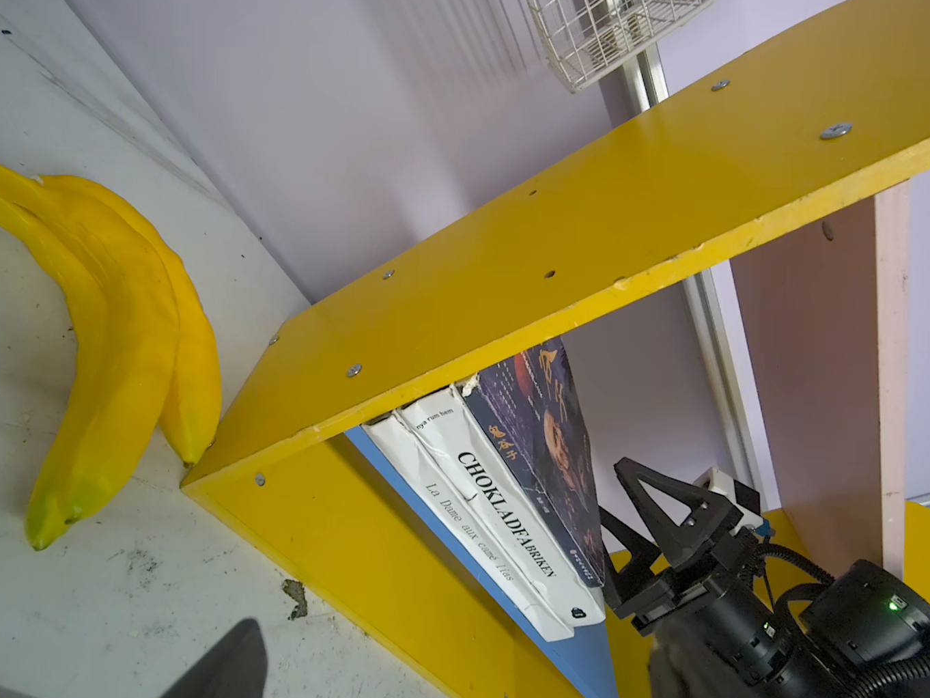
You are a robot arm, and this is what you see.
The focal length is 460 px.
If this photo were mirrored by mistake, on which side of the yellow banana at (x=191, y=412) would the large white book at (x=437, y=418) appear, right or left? Left
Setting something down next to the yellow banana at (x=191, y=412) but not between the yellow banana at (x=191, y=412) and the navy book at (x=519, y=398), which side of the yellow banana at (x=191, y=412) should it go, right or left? Left
